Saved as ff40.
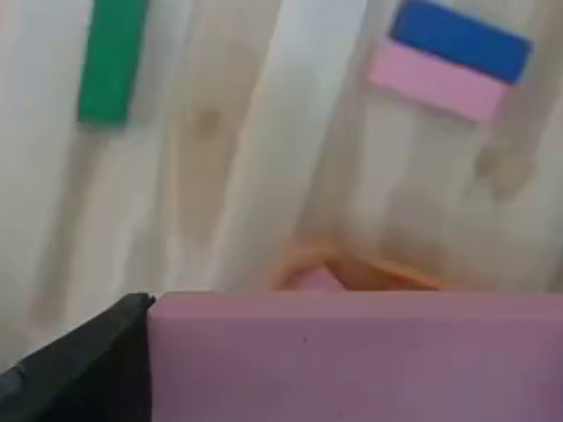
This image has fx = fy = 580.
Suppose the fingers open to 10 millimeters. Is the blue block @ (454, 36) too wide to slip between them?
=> Yes.
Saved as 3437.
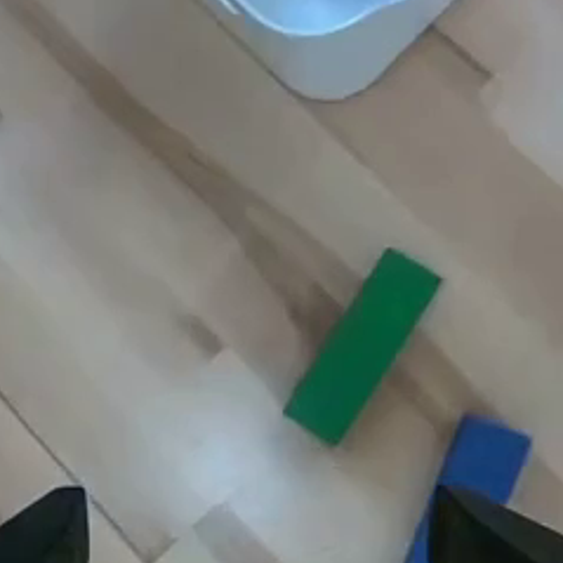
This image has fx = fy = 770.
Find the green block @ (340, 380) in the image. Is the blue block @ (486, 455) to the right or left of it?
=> Right.
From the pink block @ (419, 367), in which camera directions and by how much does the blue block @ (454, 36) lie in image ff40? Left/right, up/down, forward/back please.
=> 57 millimeters to the right, 122 millimeters up, 207 millimeters forward.
